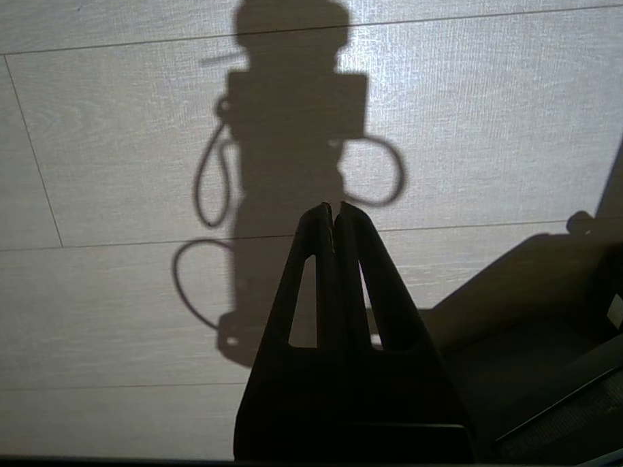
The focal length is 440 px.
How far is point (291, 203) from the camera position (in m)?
0.456

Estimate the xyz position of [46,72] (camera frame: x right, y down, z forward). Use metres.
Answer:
(-0.249, -0.151, 0.403)

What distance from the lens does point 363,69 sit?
1.337 feet

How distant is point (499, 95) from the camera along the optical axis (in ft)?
1.369

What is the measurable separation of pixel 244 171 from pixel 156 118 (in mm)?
98

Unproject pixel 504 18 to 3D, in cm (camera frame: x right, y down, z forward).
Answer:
(16.9, -18.8, 39.2)

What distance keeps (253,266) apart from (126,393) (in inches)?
10.08

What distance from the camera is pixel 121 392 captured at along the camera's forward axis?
55.7 cm

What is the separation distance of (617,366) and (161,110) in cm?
42.3

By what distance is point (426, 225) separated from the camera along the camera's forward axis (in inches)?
18.42

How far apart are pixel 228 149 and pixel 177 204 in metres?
0.081

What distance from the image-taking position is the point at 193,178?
44.5 cm

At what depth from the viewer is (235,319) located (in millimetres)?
510

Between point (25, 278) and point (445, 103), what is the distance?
491 millimetres

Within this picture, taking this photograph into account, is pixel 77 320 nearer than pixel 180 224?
No

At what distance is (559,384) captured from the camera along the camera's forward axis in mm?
322

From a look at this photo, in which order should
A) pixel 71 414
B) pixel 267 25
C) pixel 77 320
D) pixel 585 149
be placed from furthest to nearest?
pixel 71 414 → pixel 77 320 → pixel 585 149 → pixel 267 25

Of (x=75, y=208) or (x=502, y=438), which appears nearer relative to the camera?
(x=502, y=438)

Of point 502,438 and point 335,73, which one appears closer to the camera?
point 502,438

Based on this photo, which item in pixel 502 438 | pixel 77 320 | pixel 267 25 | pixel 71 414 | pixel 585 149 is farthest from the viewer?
pixel 71 414

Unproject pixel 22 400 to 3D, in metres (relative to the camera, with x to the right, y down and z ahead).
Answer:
(-0.384, 0.222, 0.566)

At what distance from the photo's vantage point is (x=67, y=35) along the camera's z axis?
39.1cm

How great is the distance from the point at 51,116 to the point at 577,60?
49.5cm
